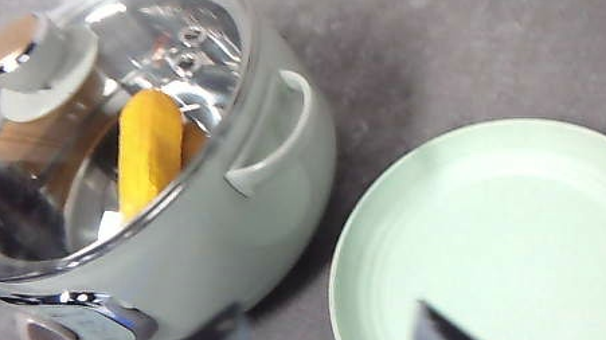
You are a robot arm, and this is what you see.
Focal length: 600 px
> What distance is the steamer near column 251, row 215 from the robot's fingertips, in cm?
Distance is 21.9 cm.
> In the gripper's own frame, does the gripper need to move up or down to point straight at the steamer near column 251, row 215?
Shift down.
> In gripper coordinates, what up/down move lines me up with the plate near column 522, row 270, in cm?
You'd move 9.3 cm down.
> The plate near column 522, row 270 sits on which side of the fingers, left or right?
Right for the plate.
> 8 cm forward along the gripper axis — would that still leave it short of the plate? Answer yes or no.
Yes.
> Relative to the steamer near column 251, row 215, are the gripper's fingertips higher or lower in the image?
In the image, the gripper's fingertips appear lower than the steamer near column 251, row 215.
